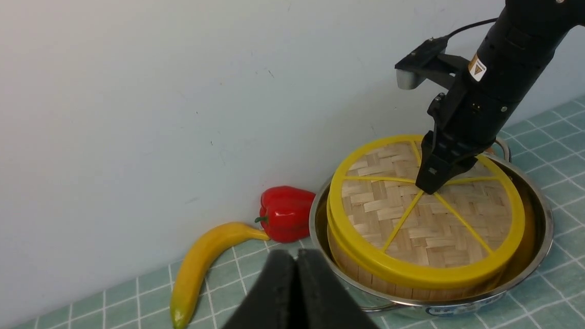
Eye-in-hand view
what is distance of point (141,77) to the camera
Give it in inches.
20.5 in.
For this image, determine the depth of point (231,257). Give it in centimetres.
64.6 cm.
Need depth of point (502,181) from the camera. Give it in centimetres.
55.5 cm.
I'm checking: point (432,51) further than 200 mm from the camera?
Yep.
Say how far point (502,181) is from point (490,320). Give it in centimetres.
16.0 cm.
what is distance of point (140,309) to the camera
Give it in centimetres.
60.9 cm.
